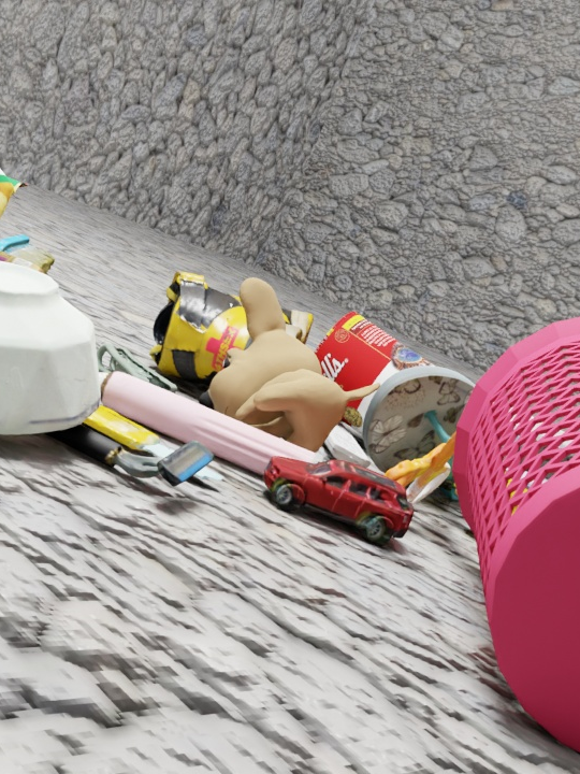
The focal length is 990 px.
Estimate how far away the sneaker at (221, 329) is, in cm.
85.7
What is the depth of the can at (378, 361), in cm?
85.3
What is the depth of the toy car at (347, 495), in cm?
57.9
